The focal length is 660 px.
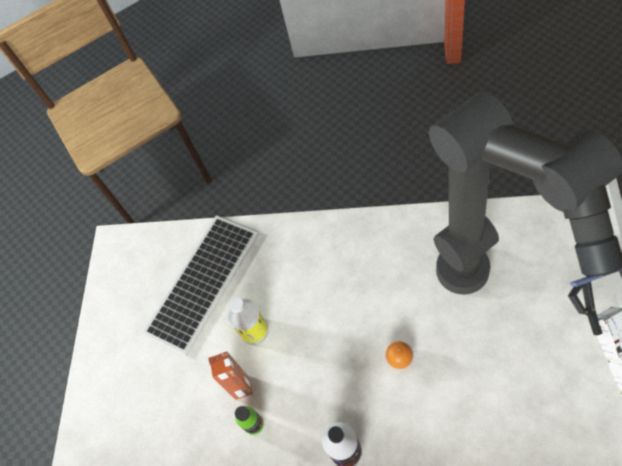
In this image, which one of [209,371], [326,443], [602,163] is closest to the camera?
[602,163]

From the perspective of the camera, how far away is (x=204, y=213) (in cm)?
284.6

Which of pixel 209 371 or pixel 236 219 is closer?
pixel 209 371

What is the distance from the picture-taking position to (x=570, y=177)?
102.2 cm

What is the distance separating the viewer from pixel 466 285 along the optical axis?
1.506m

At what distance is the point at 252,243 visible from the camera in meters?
1.676

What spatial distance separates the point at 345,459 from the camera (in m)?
1.297

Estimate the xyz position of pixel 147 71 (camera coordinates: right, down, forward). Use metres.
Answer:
(-0.661, -0.651, 2.657)

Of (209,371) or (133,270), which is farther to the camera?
(133,270)

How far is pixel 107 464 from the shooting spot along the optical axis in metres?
1.476

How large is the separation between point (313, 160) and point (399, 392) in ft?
5.237

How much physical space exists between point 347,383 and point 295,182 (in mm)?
1487

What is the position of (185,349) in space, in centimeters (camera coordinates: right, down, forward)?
(-29.8, 27.8, 156.2)

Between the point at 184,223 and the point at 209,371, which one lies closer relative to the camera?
the point at 209,371

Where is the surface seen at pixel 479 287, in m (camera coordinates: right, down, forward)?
(0.387, 0.126, 1.515)

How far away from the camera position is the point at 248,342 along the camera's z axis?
5.054 ft

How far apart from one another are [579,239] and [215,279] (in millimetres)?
888

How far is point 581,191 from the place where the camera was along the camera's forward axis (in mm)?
1027

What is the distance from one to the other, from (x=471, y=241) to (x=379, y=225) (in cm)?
34.2

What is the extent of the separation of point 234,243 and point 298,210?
1.120 meters

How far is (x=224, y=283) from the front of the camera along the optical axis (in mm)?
1629

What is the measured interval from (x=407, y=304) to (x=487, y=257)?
21.5 centimetres

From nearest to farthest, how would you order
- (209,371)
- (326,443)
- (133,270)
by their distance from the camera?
(326,443) < (209,371) < (133,270)
